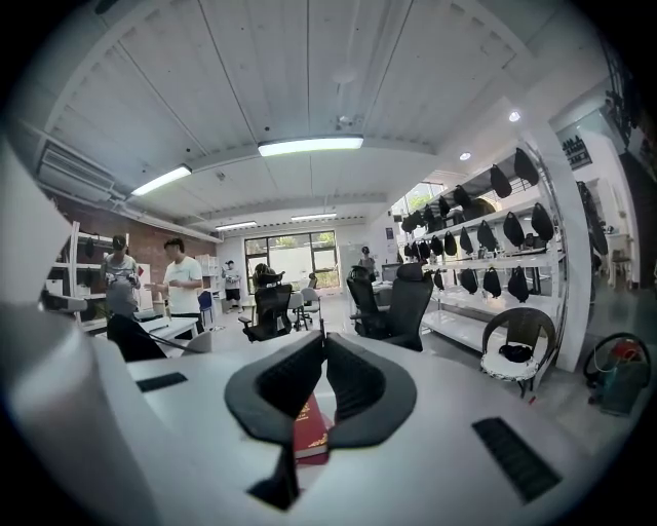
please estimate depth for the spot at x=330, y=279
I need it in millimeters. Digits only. 4338
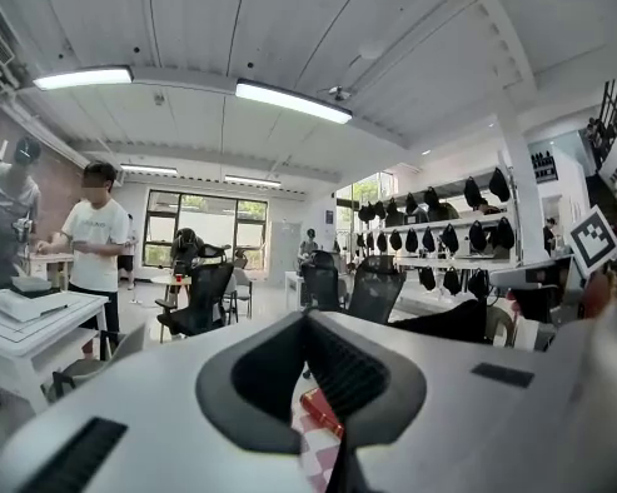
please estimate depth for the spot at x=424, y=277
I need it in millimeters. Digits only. 1817
